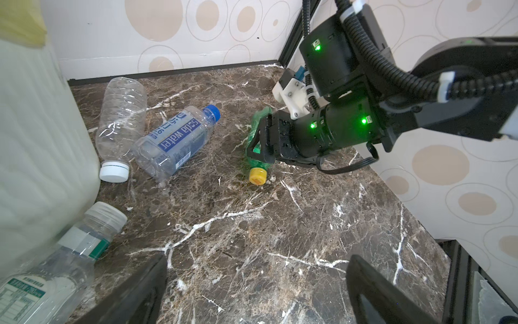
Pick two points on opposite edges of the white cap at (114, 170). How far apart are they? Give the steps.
Real size ≈ 2.9 cm
Edge pixels: (113, 182), (115, 161)
Size in the image = √((115 − 113)² + (182 − 161)²) = 21 px
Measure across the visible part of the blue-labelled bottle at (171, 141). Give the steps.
Real size ≈ 15.7 cm
Edge pixels: (143, 169), (210, 105)
Size in the image = √((210 − 143)² + (169 − 105)²) = 93 px
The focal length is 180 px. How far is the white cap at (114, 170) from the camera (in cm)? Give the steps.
Depth = focal length × real size ÷ size in the image = 180 × 2.9 ÷ 21 = 24.9 cm
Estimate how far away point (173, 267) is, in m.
0.24
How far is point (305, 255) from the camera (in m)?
0.31
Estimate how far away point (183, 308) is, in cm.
22.4
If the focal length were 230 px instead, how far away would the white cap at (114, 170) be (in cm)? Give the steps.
Depth = focal length × real size ÷ size in the image = 230 × 2.9 ÷ 21 = 31.8 cm
